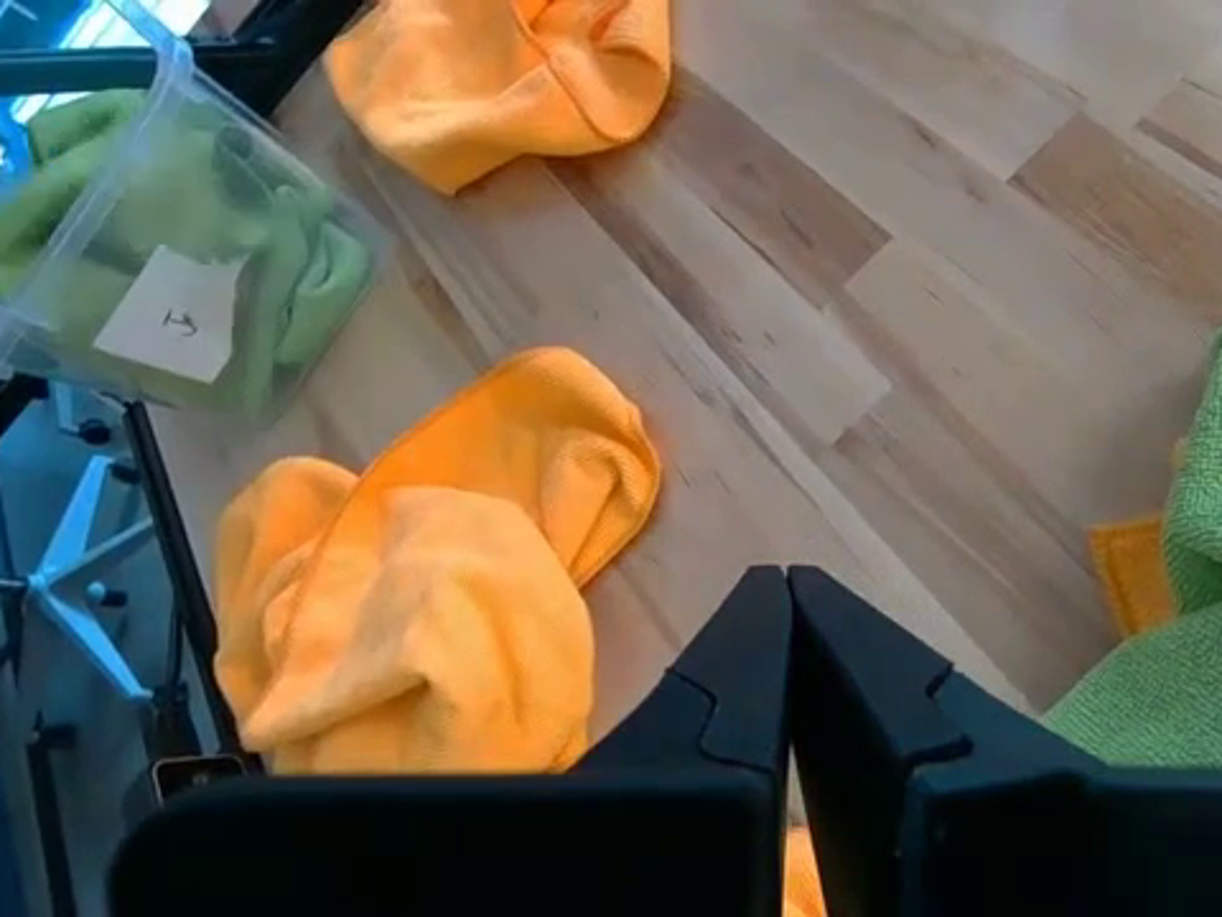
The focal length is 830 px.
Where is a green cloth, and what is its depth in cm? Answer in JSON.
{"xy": [217, 202], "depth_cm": 41.8}
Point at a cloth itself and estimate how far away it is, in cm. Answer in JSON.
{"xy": [477, 80], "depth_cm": 47.6}
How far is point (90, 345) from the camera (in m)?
0.40
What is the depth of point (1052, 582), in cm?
28.3
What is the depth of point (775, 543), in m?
0.33
